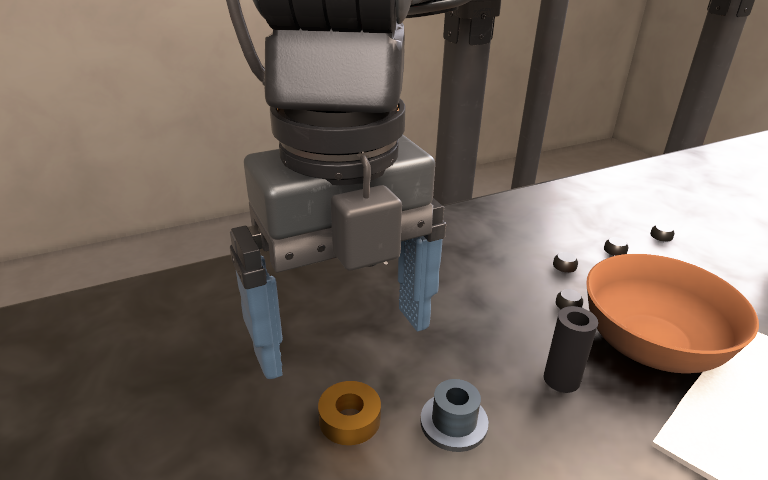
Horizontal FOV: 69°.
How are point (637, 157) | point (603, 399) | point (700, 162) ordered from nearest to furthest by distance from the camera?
point (603, 399), point (700, 162), point (637, 157)

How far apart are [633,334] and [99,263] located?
6.141 ft

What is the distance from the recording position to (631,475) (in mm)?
371

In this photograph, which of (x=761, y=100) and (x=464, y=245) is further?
(x=761, y=100)

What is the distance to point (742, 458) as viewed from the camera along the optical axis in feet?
1.244

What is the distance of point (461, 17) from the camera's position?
0.683 m

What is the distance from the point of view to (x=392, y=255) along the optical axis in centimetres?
29.6

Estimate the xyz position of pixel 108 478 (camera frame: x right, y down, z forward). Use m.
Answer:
(-0.177, 0.153, 0.360)

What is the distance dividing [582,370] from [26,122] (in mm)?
1858

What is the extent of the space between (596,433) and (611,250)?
0.247m

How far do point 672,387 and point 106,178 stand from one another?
6.261ft

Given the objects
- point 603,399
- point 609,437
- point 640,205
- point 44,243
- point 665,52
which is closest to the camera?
point 609,437

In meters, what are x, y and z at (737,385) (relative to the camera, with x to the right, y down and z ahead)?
(0.273, 0.112, 0.435)

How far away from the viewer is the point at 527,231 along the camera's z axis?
0.630 metres

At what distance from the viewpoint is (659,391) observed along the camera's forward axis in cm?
43.4

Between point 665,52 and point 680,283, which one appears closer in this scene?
point 680,283

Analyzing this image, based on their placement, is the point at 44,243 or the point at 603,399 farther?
the point at 44,243

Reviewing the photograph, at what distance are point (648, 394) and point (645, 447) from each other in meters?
0.053

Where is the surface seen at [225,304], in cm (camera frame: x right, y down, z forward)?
(-14.4, 5.9, 51.0)

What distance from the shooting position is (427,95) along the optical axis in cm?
232.4

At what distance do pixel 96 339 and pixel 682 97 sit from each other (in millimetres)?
998

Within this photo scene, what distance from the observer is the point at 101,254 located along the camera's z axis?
194.3 cm

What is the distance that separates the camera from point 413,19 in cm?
212.8
